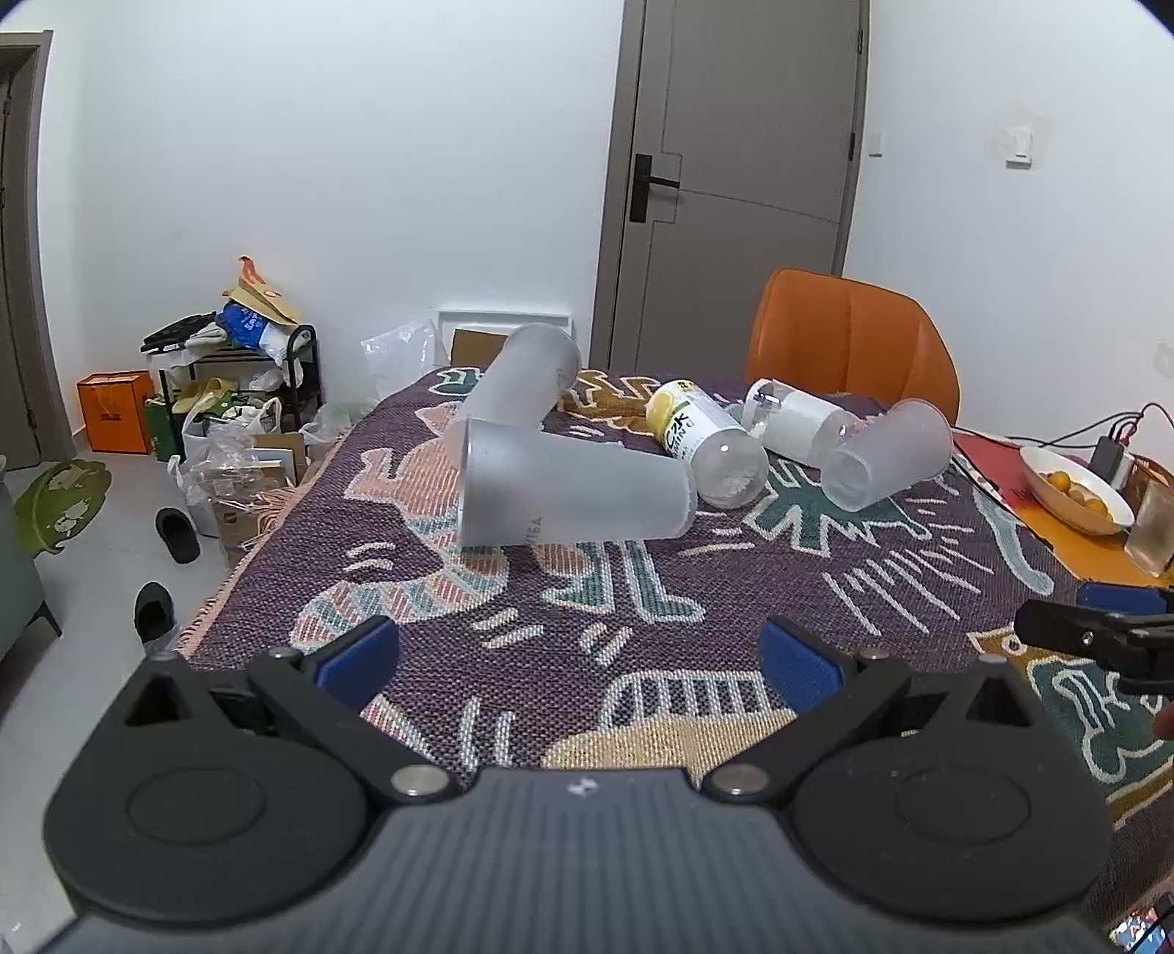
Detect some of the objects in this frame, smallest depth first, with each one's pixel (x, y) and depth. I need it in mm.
frosted plastic cup: [519, 486]; 311 mm
clear plastic bottle: [730, 467]; 400 mm
frosted plastic cup: [912, 443]; 440 mm
clear plastic bottle: [800, 426]; 477 mm
frosted plastic cup: [538, 362]; 500 mm
orange leather chair: [813, 333]; 889 mm
black slipper: [154, 614]; 1088 mm
cardboard box: [233, 492]; 1111 mm
black slipper: [173, 526]; 1352 mm
clear plastic bag: [396, 359]; 1639 mm
clear plastic bag: [333, 419]; 1659 mm
black metal rack: [296, 401]; 1679 mm
cardboard box: [469, 348]; 1753 mm

